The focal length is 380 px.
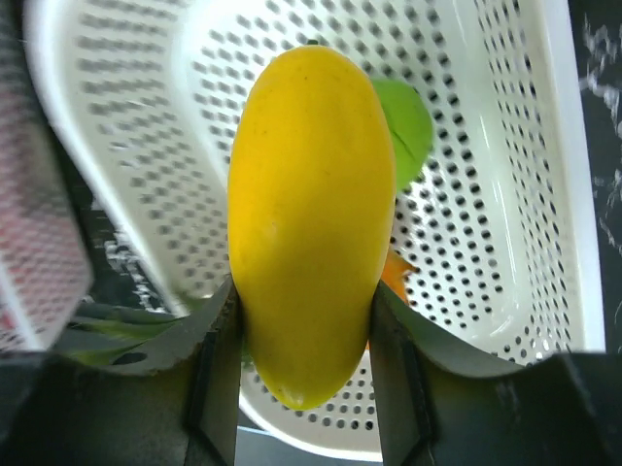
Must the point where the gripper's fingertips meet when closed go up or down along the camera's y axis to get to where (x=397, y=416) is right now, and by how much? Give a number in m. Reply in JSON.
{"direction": "down", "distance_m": 0.025}

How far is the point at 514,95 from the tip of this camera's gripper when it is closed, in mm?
135

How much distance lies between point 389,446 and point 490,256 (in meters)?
0.199

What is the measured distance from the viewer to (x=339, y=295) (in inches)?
4.48

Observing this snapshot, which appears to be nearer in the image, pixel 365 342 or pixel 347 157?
pixel 347 157

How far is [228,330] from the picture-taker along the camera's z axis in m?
0.092

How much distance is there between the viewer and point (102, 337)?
411 mm

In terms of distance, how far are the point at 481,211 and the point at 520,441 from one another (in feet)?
0.756

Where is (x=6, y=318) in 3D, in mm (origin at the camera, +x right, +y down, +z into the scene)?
(-224, 59, 273)

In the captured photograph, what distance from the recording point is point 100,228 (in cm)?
35.5

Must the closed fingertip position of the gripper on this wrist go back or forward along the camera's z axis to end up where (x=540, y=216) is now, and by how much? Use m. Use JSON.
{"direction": "forward", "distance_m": 0.048}

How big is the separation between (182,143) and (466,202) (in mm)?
203

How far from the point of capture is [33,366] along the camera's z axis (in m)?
0.034

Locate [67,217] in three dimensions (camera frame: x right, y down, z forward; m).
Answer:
(-0.223, -0.017, 0.340)

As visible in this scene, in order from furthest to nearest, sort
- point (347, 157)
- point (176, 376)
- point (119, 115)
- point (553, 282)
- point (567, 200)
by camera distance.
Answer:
point (119, 115), point (553, 282), point (567, 200), point (347, 157), point (176, 376)

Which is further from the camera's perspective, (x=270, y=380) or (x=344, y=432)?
(x=344, y=432)

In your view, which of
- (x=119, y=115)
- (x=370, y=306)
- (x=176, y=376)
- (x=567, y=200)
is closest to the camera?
(x=176, y=376)

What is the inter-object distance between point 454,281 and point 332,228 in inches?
8.17

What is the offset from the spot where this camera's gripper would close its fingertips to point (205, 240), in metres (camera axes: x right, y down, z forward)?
(-0.079, -0.017, 0.131)

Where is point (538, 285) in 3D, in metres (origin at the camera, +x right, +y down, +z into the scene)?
(0.142, 0.031, 0.239)

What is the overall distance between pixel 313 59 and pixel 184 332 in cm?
7.9

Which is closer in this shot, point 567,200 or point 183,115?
point 567,200

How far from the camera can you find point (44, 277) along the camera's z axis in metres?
0.308

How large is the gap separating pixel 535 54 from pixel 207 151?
21.3 centimetres

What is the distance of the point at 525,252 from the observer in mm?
251

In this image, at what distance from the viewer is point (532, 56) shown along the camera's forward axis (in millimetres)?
150

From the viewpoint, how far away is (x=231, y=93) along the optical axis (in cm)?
25.6
